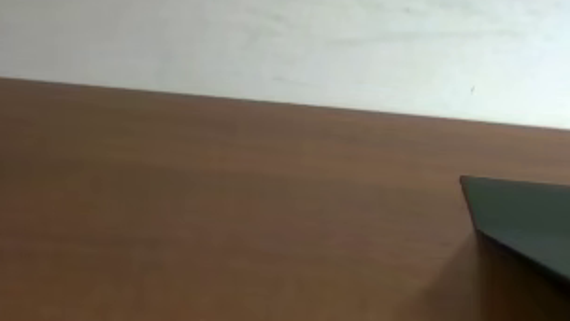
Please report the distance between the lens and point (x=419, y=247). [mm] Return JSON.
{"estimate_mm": 422}
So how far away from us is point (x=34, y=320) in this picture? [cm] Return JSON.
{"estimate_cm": 34.2}
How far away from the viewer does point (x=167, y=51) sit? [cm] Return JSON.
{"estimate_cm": 62.3}
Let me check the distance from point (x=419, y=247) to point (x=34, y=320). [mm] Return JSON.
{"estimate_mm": 249}
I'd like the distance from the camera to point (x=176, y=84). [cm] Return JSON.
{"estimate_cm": 63.7}
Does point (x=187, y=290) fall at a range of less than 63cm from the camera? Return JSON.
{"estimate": true}
